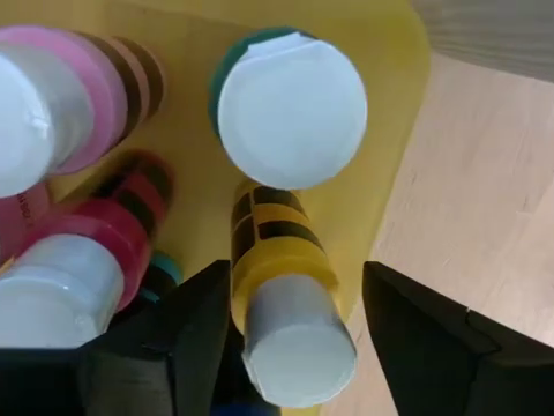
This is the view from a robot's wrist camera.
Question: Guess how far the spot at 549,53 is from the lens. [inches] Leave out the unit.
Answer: 2.8

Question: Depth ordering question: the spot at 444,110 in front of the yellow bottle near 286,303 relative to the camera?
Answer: no

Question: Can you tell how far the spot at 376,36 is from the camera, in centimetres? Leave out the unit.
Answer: 15.9

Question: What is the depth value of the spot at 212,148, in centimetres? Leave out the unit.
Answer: 16.6

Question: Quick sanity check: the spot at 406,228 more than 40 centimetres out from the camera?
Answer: no

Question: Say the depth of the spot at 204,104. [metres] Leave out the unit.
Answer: 0.159

